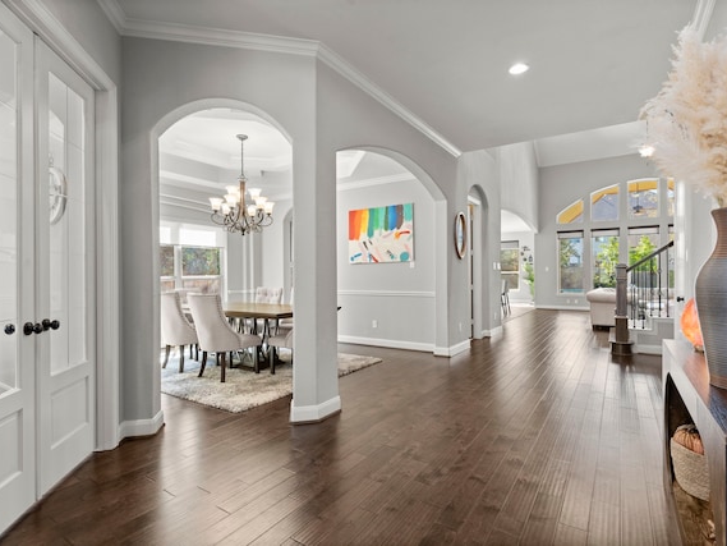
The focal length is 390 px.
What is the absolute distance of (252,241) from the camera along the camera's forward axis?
7.44 metres

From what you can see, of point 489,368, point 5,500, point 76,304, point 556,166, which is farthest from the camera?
point 556,166

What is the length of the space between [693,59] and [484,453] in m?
2.17

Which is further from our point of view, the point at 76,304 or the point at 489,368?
the point at 489,368

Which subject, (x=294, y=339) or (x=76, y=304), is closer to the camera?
(x=76, y=304)

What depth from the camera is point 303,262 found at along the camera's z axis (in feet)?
9.66

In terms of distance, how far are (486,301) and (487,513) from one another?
17.2ft

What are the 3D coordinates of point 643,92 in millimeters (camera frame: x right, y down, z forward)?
(2709, -1744, 3681)

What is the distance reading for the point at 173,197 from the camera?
6.25 meters

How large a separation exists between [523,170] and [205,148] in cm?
767

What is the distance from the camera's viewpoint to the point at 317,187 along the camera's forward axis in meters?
2.96

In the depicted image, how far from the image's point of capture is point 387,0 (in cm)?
246

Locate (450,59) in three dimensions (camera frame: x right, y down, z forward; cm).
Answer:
(71, -174, 313)

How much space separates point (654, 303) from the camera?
7.47 metres

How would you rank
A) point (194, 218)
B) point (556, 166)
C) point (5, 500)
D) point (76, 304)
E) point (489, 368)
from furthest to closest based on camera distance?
1. point (556, 166)
2. point (194, 218)
3. point (489, 368)
4. point (76, 304)
5. point (5, 500)

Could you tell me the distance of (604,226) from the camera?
1086 centimetres

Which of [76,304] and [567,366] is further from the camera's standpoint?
[567,366]

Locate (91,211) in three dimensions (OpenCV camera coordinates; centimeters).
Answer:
(-171, -39, 246)

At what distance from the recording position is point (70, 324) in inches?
90.1

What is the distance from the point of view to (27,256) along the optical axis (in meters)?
1.93

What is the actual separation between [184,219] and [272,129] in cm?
219

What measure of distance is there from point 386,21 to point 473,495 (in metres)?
2.98

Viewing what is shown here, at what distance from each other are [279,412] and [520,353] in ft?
11.7
